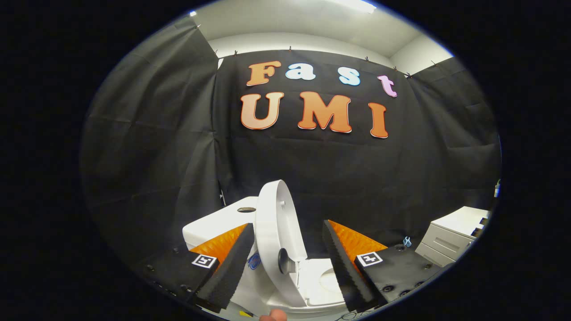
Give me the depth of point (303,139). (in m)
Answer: 0.962 metres
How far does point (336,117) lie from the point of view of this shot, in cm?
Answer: 94.1 centimetres
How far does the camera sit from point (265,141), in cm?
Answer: 99.6 centimetres
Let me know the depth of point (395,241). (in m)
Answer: 0.873 metres
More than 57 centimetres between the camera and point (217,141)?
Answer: Yes
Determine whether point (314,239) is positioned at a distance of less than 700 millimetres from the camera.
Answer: No
